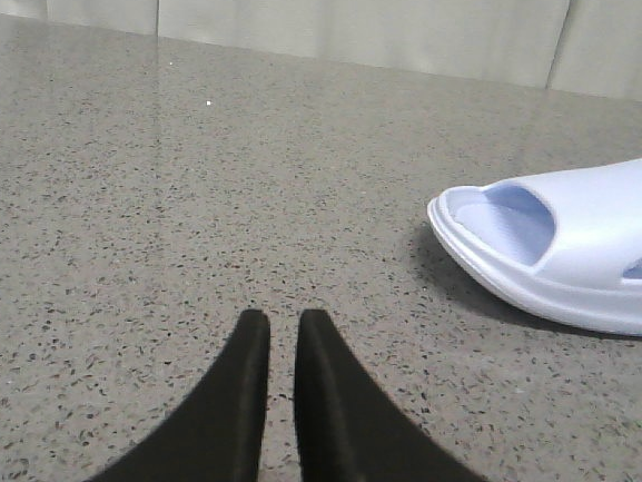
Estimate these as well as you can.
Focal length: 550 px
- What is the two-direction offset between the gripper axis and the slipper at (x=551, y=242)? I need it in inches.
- Right by 4.7 inches; down by 1.4 inches
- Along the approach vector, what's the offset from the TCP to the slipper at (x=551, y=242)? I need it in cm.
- 12.4 centimetres
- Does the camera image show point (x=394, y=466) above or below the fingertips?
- Below
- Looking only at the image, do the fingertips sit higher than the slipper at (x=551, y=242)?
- No
